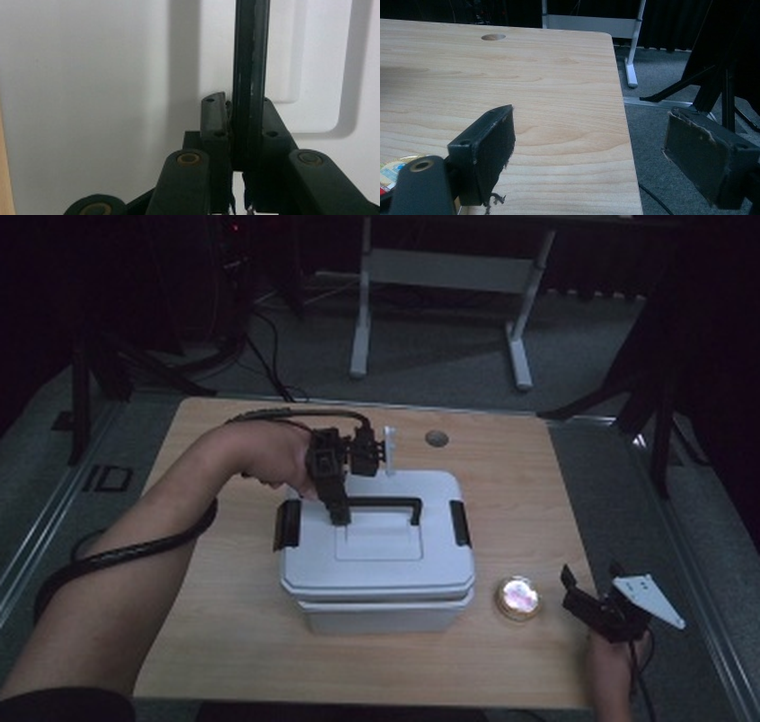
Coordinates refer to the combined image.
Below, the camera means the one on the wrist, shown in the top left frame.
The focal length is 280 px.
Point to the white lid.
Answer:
[96,82]

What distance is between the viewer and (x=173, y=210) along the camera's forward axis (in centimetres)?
5.8

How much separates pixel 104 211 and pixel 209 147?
34mm

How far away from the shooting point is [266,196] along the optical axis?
0.08 meters

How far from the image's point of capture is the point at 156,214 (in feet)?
0.19

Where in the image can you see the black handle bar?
(250, 37)

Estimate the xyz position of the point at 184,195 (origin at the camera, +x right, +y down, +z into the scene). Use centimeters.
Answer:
(-0.1, 2.0, 6.2)

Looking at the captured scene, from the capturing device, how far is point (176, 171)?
70 millimetres

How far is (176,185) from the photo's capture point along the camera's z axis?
6.5 centimetres

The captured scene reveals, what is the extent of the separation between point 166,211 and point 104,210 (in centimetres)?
1.4

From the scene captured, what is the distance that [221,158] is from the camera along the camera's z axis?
8.1 centimetres

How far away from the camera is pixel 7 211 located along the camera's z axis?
1.107 feet

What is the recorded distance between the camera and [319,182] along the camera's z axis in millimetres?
64

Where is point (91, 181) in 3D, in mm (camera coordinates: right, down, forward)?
(-62, 47, 180)
